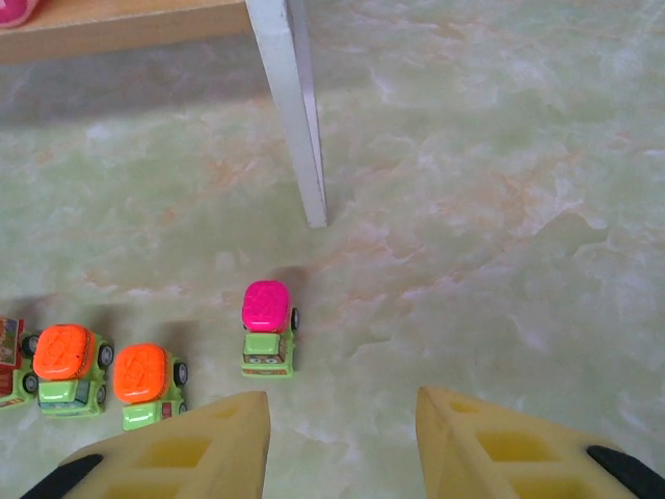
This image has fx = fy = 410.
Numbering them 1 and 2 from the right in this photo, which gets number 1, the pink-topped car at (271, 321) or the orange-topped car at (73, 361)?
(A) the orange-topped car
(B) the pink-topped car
(B) the pink-topped car
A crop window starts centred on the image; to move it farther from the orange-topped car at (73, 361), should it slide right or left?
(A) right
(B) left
(A) right
